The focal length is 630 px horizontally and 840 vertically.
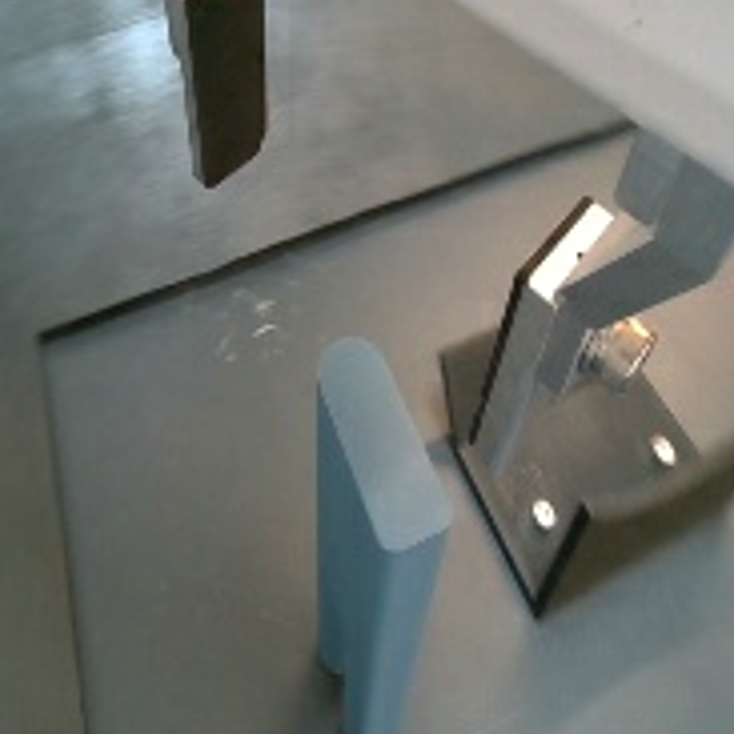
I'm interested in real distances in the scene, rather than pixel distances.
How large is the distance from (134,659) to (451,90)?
34.0 cm

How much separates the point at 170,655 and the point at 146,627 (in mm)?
17

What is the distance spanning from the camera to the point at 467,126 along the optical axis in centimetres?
45.2

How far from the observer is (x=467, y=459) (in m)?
0.338

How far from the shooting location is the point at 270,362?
372 millimetres

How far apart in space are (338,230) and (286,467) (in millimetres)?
147

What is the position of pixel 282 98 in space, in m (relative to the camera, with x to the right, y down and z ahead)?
(-0.055, -0.130, 0.406)

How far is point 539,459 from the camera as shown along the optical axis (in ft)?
1.119

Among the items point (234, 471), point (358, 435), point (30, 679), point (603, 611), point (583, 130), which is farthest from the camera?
point (583, 130)

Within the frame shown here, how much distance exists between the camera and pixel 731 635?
307mm

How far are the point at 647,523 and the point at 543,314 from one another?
0.214m

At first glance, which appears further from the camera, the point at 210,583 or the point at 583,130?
the point at 583,130

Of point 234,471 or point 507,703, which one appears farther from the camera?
point 234,471

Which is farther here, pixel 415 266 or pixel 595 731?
pixel 415 266

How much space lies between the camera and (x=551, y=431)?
0.351 m

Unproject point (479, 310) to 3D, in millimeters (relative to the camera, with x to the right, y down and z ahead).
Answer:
(69, -26, 402)

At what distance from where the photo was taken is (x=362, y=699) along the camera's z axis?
21.6 cm

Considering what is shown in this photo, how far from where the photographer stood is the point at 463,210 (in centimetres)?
44.8

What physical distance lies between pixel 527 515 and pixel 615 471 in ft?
0.178

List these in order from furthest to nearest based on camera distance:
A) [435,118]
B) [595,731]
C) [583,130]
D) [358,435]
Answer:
[583,130], [435,118], [595,731], [358,435]

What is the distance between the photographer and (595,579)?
0.306 meters

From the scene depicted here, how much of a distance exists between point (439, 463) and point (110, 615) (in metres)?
0.179

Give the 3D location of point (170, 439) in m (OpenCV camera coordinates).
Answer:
(-0.109, 0.030, 0.340)
